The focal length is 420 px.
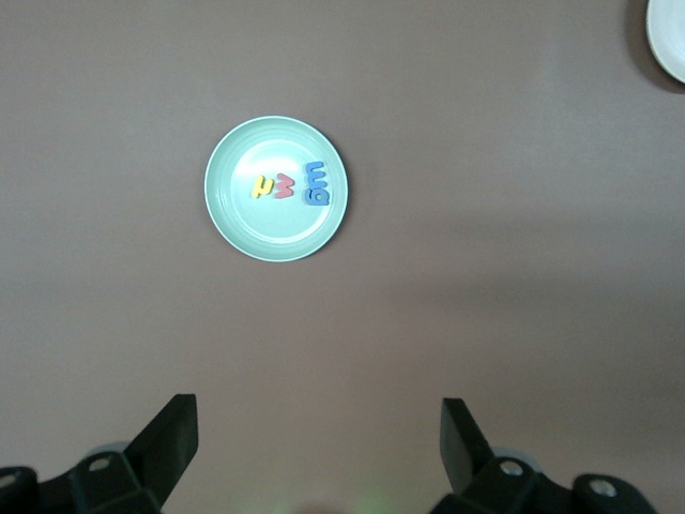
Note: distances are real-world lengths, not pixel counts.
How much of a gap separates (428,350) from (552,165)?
12.77 inches

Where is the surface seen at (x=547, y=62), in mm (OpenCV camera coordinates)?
(272, -268, 555)

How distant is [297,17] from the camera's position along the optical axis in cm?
55.4

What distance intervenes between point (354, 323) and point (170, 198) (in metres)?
0.331

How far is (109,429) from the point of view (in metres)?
0.688

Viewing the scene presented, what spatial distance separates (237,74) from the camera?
1.871ft

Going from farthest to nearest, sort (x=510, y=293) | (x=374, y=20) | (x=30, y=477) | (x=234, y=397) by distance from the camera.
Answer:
(x=234, y=397) → (x=510, y=293) → (x=374, y=20) → (x=30, y=477)

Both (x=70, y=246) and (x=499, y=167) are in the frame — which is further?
(x=70, y=246)

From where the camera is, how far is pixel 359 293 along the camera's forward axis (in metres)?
0.627

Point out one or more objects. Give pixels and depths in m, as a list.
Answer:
- green plate [252,224]: 0.604 m

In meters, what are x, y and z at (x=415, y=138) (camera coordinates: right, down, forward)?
(0.098, -0.172, 0.580)

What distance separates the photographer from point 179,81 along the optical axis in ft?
1.885

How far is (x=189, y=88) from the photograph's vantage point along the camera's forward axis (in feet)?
1.889

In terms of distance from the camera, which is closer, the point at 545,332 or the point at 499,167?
the point at 499,167

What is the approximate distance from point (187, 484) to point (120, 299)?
33.9 cm

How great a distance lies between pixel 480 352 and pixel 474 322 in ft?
0.164

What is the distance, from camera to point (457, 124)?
1.884ft

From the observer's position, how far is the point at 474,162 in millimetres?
583
